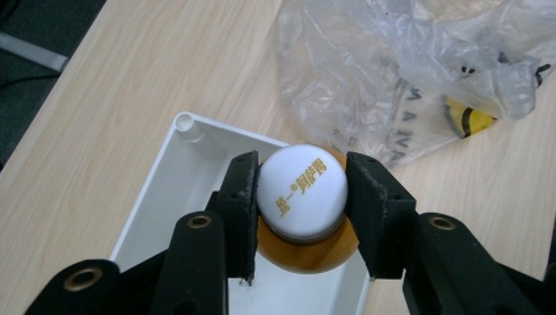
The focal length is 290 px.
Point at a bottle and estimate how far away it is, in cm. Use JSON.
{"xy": [307, 239], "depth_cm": 9.0}
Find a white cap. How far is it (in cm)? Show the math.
Pixel: (302, 190)
Edge pixels: (302, 145), (302, 242)
Span in the image = 242 - 145 = 97 px
Actual span: about 3.1 cm
Distance from the camera = focal length * actual span / span in the image = 290 * 3.1 / 97 = 9.3 cm
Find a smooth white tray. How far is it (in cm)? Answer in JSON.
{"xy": [205, 142], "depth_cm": 28.7}
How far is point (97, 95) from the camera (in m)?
0.368
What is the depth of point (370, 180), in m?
0.082
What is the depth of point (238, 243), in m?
0.074
